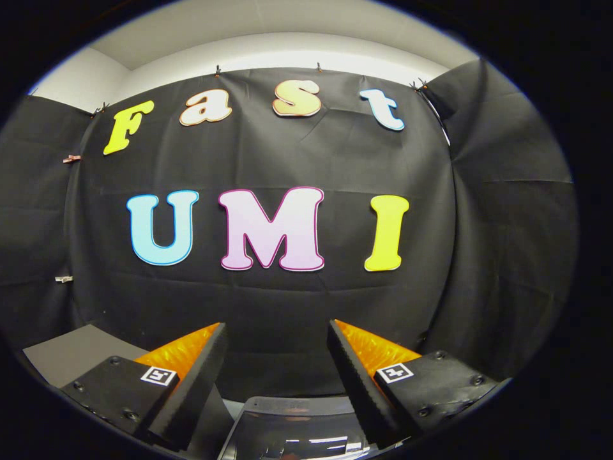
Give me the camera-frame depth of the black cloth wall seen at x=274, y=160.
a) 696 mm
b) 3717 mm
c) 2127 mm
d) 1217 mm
a)

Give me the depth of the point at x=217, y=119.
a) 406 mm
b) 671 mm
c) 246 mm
b)

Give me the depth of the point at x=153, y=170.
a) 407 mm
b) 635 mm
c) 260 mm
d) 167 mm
b)

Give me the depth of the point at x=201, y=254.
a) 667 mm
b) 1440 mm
a)

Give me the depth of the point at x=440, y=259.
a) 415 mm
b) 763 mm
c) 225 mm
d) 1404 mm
b)

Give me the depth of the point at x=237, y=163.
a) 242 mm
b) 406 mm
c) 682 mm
c)

